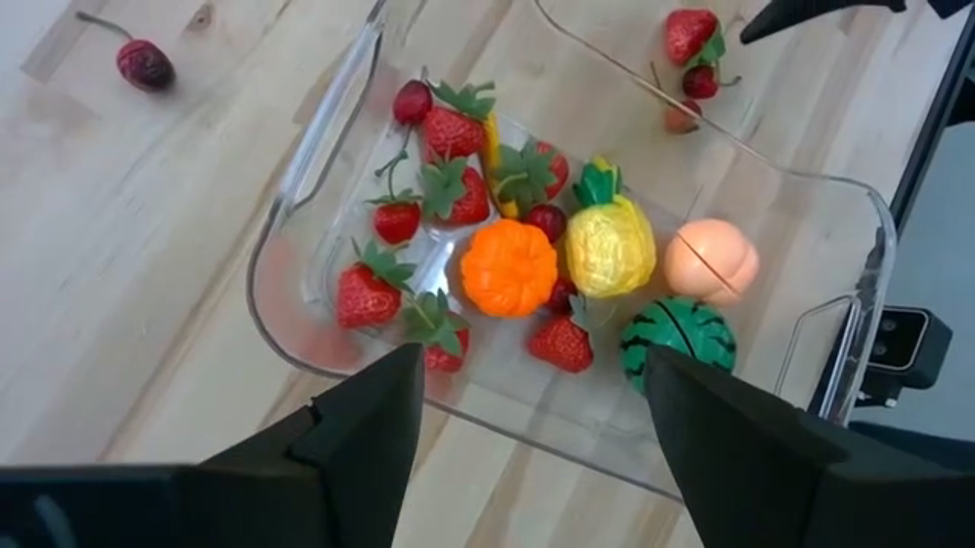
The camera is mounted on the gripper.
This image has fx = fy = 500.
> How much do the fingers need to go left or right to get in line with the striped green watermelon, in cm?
That's 8.7 cm to the right.
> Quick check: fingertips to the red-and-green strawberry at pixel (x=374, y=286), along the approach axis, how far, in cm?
The red-and-green strawberry at pixel (x=374, y=286): 12.7 cm.
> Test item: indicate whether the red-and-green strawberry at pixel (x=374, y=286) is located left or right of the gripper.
From what I can see, left.
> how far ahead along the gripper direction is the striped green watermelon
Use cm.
13.8 cm more.
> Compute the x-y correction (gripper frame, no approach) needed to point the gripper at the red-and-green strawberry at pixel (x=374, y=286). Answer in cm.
Go 6.8 cm to the left and 3.0 cm down.
